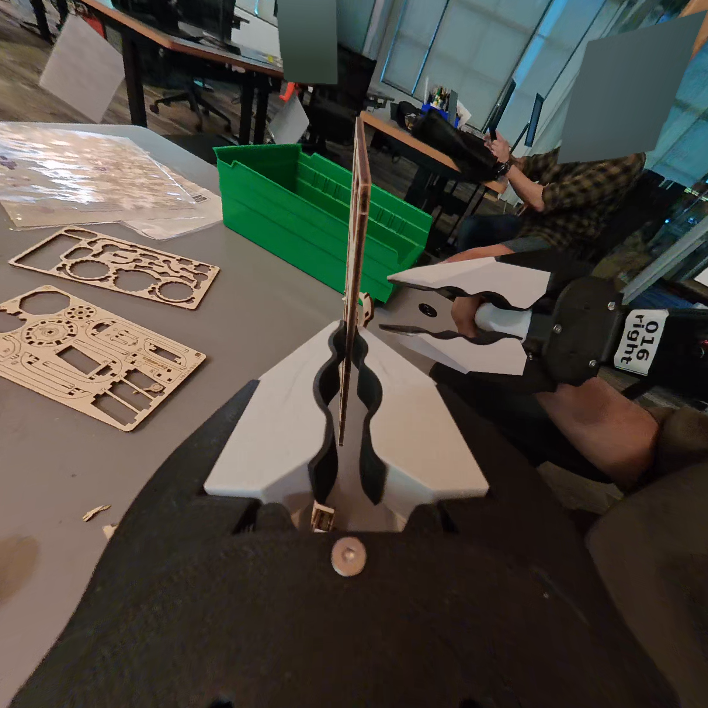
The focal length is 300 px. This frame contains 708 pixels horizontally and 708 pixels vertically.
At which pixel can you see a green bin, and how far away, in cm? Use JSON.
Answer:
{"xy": [306, 214], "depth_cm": 38.5}

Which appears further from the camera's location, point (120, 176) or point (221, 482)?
point (120, 176)

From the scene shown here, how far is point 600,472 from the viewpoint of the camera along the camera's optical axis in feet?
1.151

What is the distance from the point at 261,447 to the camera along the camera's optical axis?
74 mm

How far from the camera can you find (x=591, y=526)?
28.2 centimetres

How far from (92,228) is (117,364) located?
0.739 feet

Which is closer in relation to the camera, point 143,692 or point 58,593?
point 143,692

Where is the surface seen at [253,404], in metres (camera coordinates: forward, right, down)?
(0.086, -0.029, 0.015)

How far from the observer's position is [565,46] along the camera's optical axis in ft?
14.909

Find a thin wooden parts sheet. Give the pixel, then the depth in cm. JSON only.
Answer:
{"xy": [358, 229], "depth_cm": 9.2}

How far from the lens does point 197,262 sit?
1.234 ft

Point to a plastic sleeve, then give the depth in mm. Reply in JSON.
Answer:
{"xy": [96, 180], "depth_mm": 424}

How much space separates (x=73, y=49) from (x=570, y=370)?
2879mm

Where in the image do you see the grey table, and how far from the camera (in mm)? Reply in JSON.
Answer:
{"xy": [249, 306], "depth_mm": 359}

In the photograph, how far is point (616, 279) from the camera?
3348 millimetres

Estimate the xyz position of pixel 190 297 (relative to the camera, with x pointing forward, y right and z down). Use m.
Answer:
(0.336, -0.185, -0.064)

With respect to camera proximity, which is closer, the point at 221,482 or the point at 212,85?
the point at 221,482

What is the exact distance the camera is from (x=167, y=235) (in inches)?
15.61

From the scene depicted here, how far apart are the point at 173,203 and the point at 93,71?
7.682 ft

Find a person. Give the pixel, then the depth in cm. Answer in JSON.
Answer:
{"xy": [574, 199], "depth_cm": 146.1}

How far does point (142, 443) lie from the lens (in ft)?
0.723

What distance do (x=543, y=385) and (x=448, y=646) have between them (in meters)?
0.204
